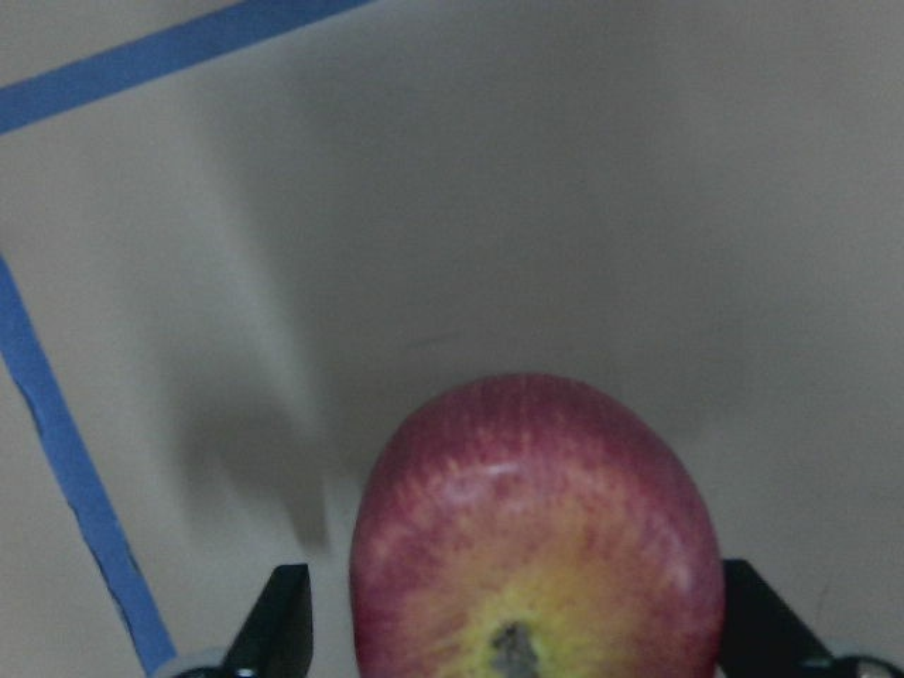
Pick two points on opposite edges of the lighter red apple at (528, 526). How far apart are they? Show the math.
True size ≈ 7.3 cm
Opposite edges: (356, 526), (711, 526)
Size in the image = 711 - 356 = 355 px
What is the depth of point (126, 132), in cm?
16.0
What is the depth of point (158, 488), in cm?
17.9
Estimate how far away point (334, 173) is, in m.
0.165
